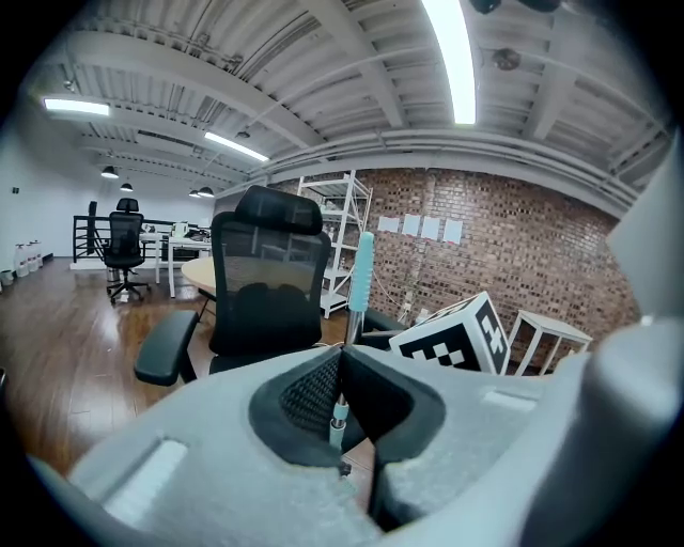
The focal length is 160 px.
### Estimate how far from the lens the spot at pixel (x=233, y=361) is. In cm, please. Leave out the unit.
51.2

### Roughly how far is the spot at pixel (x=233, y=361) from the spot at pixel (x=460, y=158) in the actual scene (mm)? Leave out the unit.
3032

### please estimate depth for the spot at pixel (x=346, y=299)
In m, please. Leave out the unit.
2.666

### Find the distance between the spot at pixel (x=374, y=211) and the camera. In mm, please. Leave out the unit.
2433

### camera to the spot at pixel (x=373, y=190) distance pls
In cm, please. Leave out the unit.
242.7

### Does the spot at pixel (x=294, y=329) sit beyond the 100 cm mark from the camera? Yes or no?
No

